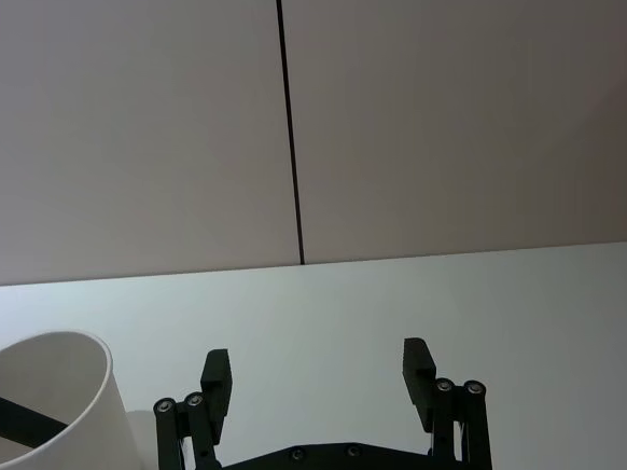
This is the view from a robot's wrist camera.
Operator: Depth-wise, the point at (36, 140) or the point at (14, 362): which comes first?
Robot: point at (14, 362)
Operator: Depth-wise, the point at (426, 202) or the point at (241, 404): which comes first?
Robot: point at (241, 404)
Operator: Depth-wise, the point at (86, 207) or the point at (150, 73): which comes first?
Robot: point at (150, 73)
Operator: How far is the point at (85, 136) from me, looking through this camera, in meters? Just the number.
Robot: 0.382
